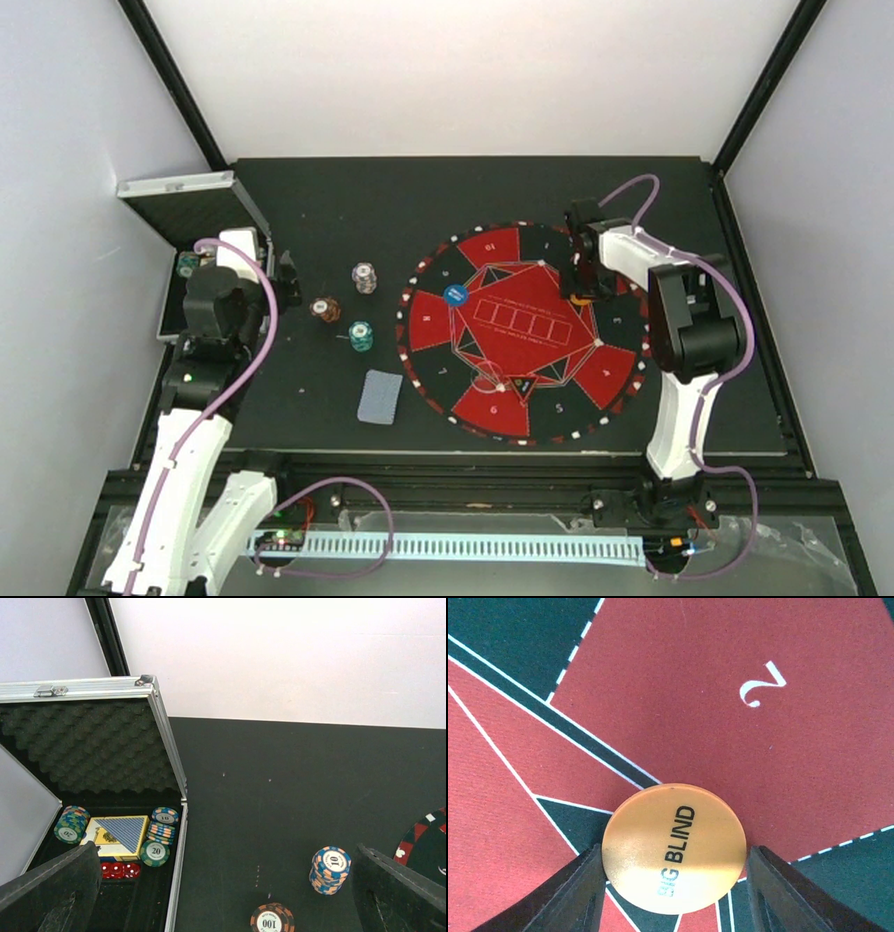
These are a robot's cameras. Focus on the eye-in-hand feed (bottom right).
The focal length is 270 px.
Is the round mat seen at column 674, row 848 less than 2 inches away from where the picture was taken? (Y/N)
N

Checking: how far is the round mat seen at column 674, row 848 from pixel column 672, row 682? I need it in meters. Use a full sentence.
Taking depth into account, the round mat seen at column 674, row 848 and pixel column 672, row 682 are 0.053 meters apart.

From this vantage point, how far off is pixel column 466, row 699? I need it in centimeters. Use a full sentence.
Along the camera's viewing axis, pixel column 466, row 699 is 8.1 centimeters out.

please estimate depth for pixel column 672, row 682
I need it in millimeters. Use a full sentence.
The camera sees pixel column 672, row 682 at a depth of 81 millimeters.

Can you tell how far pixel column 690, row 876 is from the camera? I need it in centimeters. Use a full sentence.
From where the picture was taken, pixel column 690, row 876 is about 9.2 centimeters away.

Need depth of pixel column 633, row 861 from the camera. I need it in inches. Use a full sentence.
From where the picture was taken, pixel column 633, row 861 is about 3.6 inches away.

